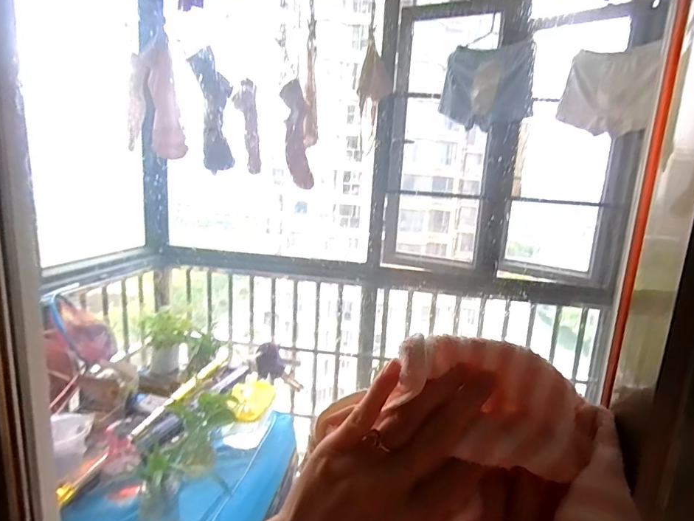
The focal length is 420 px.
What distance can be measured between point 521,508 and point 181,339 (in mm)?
1588

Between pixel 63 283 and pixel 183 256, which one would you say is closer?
pixel 63 283

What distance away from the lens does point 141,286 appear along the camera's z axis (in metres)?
1.880

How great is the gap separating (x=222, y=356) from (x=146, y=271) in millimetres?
603

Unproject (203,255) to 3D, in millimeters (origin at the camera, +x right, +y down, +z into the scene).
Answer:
(-708, -24, 2092)

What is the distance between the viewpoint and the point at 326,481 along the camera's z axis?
251mm

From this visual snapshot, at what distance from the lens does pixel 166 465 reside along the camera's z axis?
0.843 metres

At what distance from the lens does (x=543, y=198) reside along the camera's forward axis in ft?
5.874

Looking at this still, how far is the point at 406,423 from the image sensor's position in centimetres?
25.4

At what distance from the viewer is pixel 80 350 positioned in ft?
4.551

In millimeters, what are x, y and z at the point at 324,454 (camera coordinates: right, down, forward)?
(-13, 121, 260)

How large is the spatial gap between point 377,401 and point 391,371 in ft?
0.066

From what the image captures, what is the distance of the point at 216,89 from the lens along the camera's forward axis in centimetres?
81.1

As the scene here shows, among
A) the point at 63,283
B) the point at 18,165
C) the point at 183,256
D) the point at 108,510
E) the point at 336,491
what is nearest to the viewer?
the point at 336,491

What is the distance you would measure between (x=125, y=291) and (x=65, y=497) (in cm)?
101.0

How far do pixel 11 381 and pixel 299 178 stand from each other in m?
0.622

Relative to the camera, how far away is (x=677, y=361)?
202mm

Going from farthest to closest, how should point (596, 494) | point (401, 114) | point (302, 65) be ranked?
point (401, 114)
point (302, 65)
point (596, 494)

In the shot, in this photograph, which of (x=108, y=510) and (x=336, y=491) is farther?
(x=108, y=510)

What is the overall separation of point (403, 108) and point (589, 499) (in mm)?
1812

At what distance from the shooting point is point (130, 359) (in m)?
1.859

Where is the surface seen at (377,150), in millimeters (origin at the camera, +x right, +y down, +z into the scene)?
(132, -461, 1746)
